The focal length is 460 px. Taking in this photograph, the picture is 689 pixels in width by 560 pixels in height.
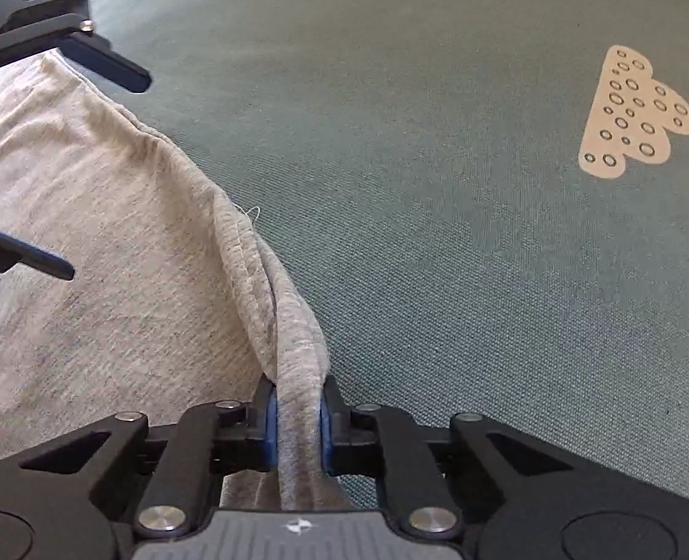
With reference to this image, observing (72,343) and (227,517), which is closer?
(227,517)

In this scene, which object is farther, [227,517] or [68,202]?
[68,202]

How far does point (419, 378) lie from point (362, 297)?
0.041m

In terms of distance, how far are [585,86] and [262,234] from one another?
0.205 metres

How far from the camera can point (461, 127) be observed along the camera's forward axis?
223 millimetres

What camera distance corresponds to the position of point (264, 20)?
0.317m

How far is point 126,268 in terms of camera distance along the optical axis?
0.681 ft

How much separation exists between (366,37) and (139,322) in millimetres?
231

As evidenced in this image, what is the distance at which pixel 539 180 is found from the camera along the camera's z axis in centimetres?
20.0

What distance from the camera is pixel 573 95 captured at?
8.83 inches

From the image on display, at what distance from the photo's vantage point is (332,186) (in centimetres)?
21.7

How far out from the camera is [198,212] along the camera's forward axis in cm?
20.6

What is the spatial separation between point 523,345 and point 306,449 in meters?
0.096

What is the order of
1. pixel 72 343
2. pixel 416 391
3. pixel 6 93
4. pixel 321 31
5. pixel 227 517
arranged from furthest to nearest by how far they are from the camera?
pixel 6 93, pixel 321 31, pixel 72 343, pixel 416 391, pixel 227 517

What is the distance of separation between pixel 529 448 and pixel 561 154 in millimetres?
175

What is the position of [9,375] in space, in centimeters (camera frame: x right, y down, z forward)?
(-17.5, 5.1, 19.1)

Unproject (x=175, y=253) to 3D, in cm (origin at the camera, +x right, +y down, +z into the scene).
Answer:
(-7.9, -1.3, 20.6)

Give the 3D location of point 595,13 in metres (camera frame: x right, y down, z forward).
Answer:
(0.197, -0.200, 0.268)

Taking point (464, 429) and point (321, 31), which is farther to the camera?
point (321, 31)

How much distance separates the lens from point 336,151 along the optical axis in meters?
0.229

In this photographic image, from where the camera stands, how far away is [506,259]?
0.602 feet

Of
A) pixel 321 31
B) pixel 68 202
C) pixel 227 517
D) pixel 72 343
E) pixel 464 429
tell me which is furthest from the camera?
pixel 321 31

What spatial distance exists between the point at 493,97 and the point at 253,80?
15.1cm
